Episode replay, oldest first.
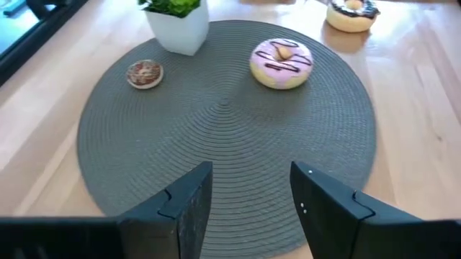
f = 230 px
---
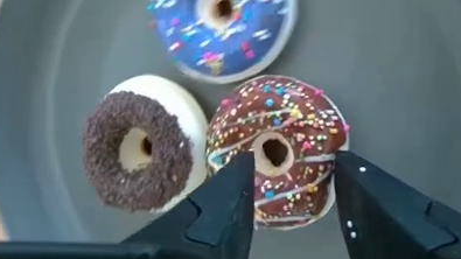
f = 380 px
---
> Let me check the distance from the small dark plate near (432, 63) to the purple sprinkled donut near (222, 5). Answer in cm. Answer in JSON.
{"answer_cm": 7.5}
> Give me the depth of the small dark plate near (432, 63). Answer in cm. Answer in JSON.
{"answer_cm": 12.5}
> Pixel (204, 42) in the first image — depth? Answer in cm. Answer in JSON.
{"answer_cm": 38.6}
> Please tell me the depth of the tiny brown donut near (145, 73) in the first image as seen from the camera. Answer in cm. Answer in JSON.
{"answer_cm": 31.8}
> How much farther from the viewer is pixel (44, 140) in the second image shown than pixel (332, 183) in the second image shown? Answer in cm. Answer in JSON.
{"answer_cm": 7.6}
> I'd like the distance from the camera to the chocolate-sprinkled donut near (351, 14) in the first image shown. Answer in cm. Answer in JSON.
{"answer_cm": 38.0}
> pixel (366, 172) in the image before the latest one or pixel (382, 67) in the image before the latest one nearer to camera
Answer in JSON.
{"answer": "pixel (366, 172) in the image before the latest one"}
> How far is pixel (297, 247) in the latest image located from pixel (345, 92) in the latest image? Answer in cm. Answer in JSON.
{"answer_cm": 6.3}
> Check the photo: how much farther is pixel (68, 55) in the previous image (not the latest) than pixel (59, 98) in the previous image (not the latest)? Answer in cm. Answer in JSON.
{"answer_cm": 5.8}
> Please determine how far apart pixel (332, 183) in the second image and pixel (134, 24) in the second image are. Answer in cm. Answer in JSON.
{"answer_cm": 10.8}
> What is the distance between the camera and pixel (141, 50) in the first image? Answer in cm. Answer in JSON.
{"answer_cm": 38.3}
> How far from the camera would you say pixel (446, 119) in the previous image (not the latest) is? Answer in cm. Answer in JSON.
{"answer_cm": 28.9}
